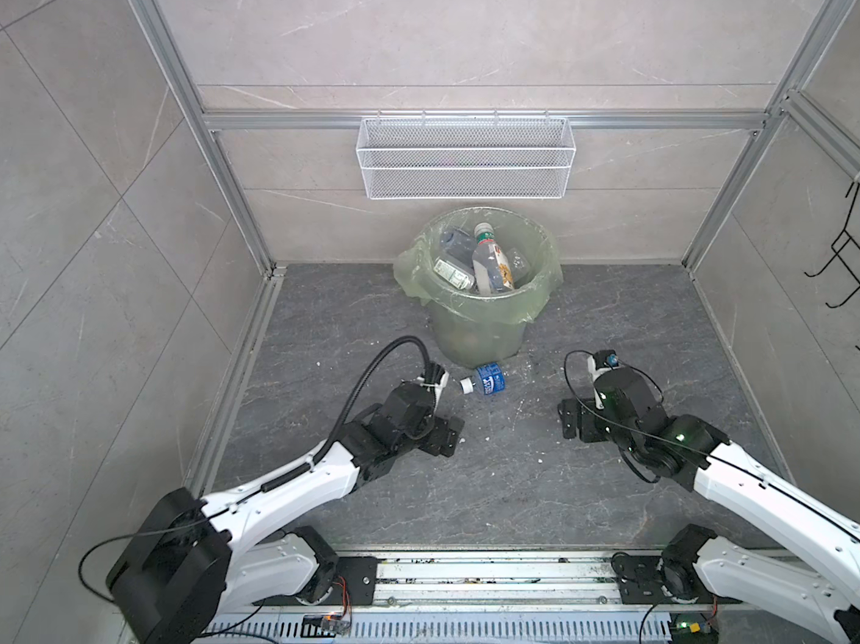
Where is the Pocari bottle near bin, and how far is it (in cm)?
(491, 379), 93.8 cm
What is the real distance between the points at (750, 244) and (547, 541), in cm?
81.0
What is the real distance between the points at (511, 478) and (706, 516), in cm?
36.3
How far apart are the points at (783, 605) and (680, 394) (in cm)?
49.4
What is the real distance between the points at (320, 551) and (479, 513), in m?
0.30
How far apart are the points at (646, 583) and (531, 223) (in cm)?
67.7
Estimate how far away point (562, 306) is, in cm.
113.4
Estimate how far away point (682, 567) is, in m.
0.66
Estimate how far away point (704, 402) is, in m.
0.97
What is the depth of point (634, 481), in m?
0.86
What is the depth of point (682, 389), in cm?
99.2
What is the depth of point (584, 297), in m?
1.16
